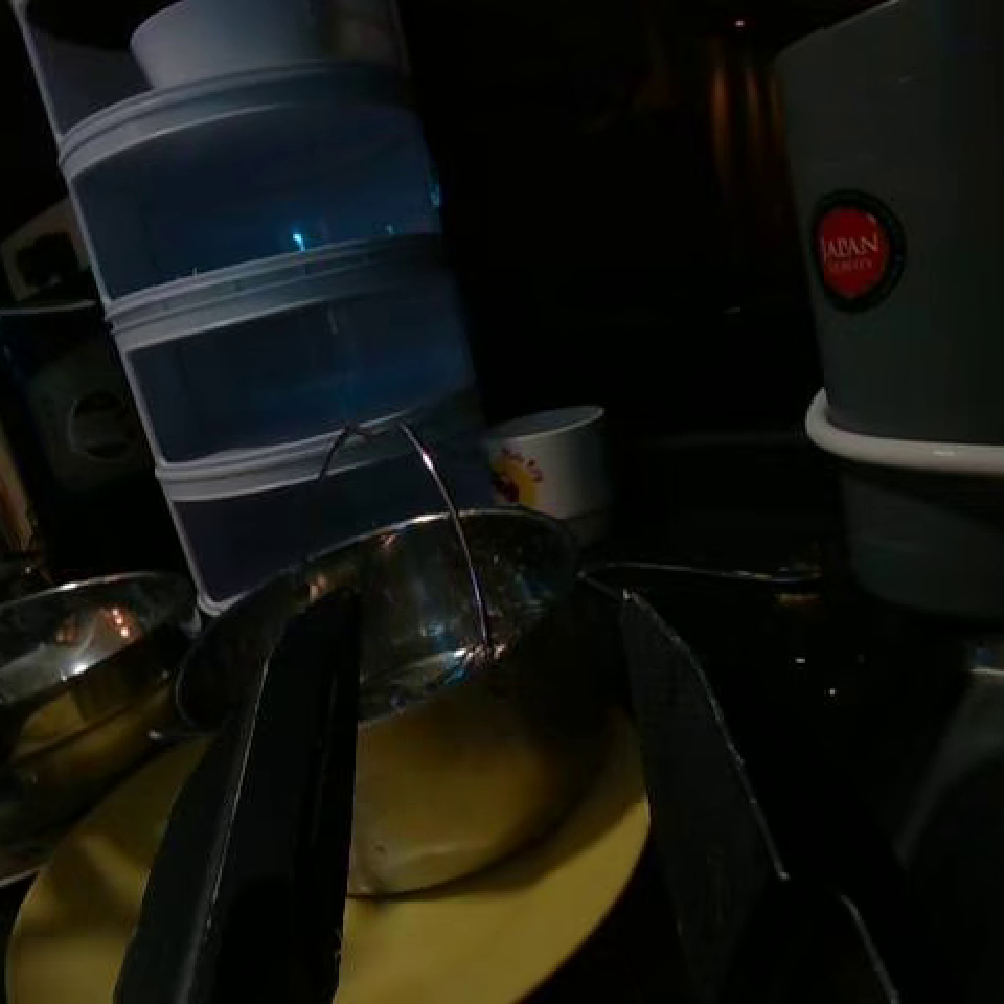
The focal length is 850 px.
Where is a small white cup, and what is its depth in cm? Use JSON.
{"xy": [551, 459], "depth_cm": 53.1}
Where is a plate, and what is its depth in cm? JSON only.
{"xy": [480, 940], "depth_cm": 23.4}
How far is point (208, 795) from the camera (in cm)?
7.2
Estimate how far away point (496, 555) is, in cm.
35.1
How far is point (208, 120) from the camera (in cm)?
46.4
